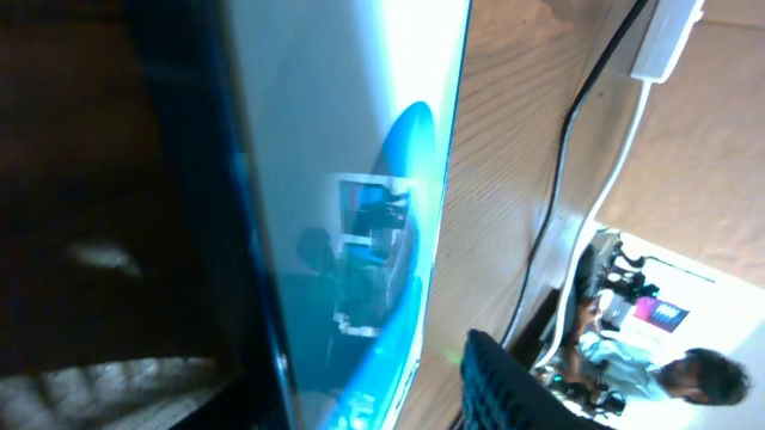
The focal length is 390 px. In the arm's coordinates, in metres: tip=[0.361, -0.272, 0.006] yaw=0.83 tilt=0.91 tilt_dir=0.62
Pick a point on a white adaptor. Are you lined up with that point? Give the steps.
White adaptor: at (671, 22)
Spot straight below the gripper: (367, 343)
Offset right in the image ≈ 0.350 m
Offset up in the image ≈ 0.034 m
Image right, in the arm's axes = (cos(yaw), sin(yaw)) = (cos(0.83), sin(0.83)) = (0.675, 0.738)
Image up, in the arm's axes = (-sin(yaw), cos(yaw)) = (-0.738, 0.675)
Move = offset right × image right + offset up × image up = 0.350 × (0.675, 0.738) + 0.034 × (-0.738, 0.675) = (0.211, 0.281) m
New position = tip + move = (0.361, -0.272) + (0.211, 0.281) = (0.572, 0.009) m
Distance to move = √(0.211² + 0.281²) = 0.351 m
Lined up (within 0.02 m)? 0.351 ≥ 0.02, so no
